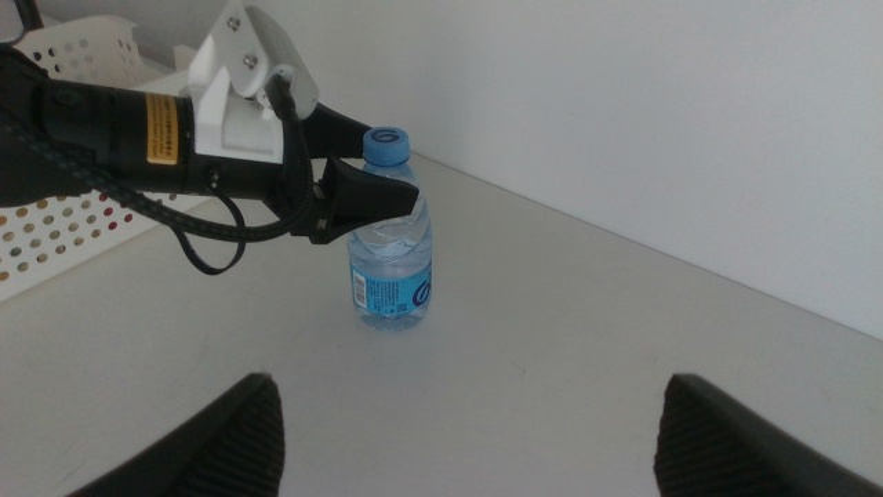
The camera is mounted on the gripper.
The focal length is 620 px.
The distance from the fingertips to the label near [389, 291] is 13.9 in.
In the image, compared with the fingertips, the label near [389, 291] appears higher.
